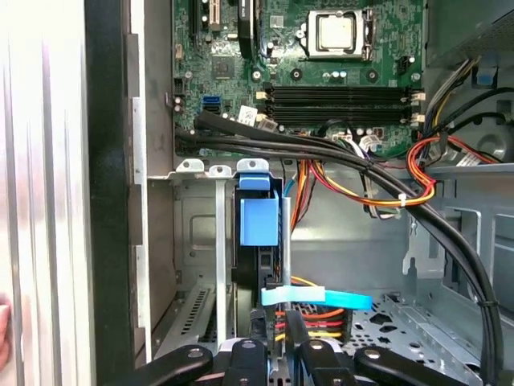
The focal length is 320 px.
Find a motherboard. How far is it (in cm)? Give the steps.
Pixel: (281, 66)
Opposite edges: (173, 78), (421, 78)
Span in pixels = 421 − 173 = 248 px
True span ≈ 24.4 cm
Distance from the camera = focal length × true span / span in pixels = 320 × 24.4 / 248 = 31.5 cm
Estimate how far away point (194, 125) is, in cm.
30.3
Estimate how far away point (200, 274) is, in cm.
33.6
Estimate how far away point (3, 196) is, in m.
0.332
